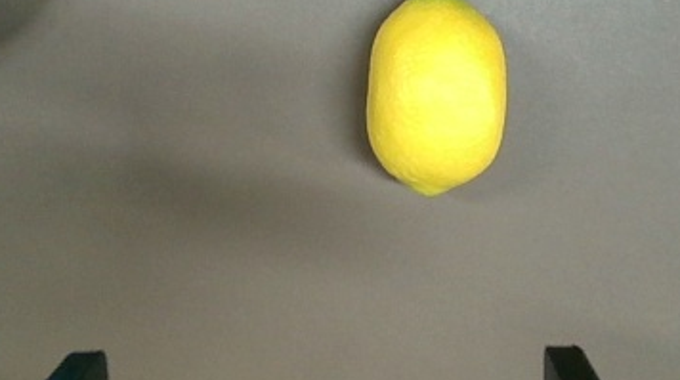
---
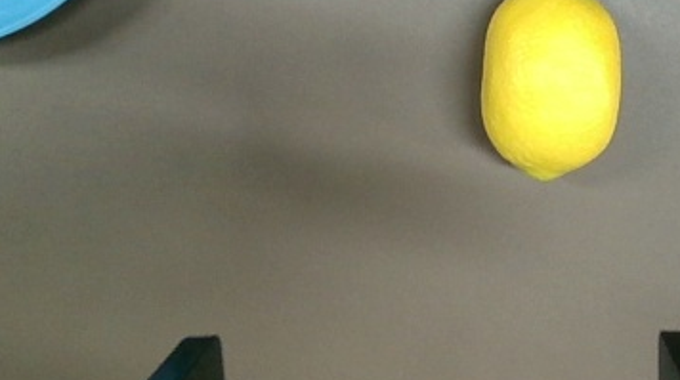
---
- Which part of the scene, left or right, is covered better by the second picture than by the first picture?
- Left
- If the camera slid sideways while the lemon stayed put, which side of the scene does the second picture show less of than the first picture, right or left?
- Right
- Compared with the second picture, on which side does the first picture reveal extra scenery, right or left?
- Right
